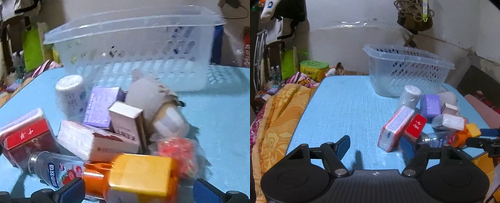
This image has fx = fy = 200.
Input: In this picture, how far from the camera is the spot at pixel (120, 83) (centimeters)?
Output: 32.9 cm
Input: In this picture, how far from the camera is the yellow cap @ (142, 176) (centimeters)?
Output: 13.8 cm
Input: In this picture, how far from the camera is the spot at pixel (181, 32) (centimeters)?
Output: 26.1 cm
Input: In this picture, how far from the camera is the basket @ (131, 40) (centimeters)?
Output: 28.0 cm
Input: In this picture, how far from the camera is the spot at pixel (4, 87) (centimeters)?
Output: 130.6 cm
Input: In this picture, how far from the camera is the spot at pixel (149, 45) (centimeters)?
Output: 28.1 cm
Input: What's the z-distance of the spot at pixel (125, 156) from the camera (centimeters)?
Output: 15.6 cm
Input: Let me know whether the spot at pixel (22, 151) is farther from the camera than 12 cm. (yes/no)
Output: Yes
